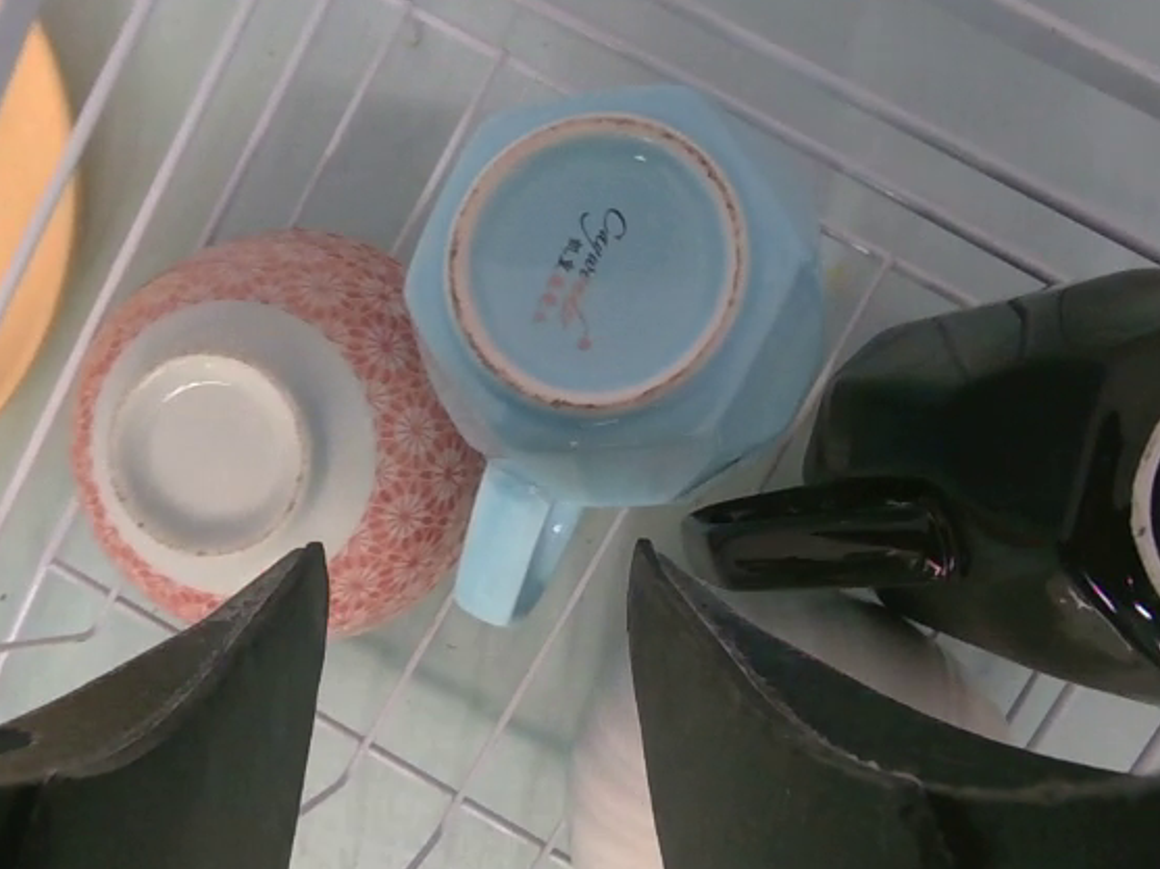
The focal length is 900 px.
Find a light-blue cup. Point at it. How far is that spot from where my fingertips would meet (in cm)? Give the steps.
Where the fingertips would meet: at (474, 571), depth: about 14.9 cm
Light-blue cup: at (615, 286), depth: about 14.0 cm
Forward = object depth - fingertip depth = 14.0 - 14.9 = -0.9 cm
Right of the fingertips: about 2.2 cm
Down from the fingertips: about -4.5 cm
Total distance = sqrt(forward^2 + right^2 + down^2) = sqrt((-0.9)^2 + 2.2^2 + (-4.5)^2) = 5.1 cm
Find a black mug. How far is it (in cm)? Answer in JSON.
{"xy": [1081, 469], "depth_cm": 13.8}
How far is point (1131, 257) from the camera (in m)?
0.255
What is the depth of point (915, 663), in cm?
20.5
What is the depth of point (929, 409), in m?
0.179
